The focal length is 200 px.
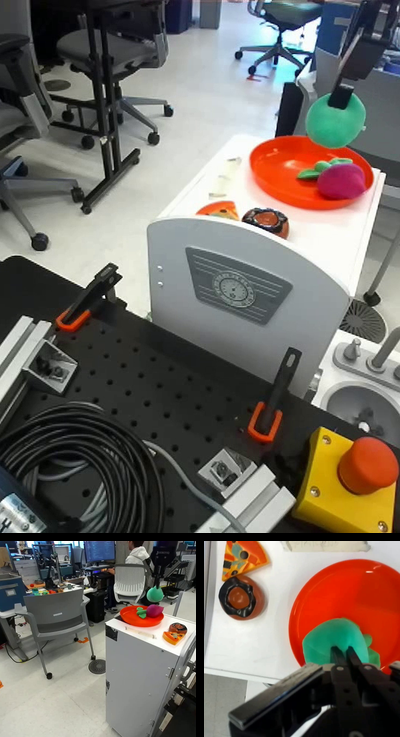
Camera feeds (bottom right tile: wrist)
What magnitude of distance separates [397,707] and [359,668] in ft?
0.150

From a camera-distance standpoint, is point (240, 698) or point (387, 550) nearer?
point (387, 550)

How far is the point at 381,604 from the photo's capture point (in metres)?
0.279

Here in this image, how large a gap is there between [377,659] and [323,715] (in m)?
0.209

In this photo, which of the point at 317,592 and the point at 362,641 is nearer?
the point at 362,641

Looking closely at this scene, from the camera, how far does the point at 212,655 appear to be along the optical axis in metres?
0.308

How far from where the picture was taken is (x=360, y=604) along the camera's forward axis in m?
0.280

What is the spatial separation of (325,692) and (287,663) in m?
0.189

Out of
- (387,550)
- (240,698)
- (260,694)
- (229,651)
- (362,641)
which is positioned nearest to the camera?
(260,694)

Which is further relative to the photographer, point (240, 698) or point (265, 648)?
point (240, 698)

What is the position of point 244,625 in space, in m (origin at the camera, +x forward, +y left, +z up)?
(0.298, 0.085, 0.020)

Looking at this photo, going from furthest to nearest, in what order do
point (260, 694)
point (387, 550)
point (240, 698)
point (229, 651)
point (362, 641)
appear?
point (240, 698)
point (229, 651)
point (387, 550)
point (362, 641)
point (260, 694)

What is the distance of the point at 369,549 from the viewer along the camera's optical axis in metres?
0.267

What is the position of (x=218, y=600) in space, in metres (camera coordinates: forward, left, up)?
(0.291, 0.120, 0.055)

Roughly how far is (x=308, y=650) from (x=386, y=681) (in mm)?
83

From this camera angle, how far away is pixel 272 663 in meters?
0.307

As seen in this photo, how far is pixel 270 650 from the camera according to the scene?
11.96 inches

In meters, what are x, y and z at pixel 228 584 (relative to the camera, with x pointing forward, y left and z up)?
(0.263, 0.095, 0.071)

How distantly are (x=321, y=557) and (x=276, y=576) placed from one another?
0.068 m

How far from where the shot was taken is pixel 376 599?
0.278m

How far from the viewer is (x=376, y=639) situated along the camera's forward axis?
0.945 ft

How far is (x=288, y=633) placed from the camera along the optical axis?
298 mm

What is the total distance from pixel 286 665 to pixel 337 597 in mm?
127
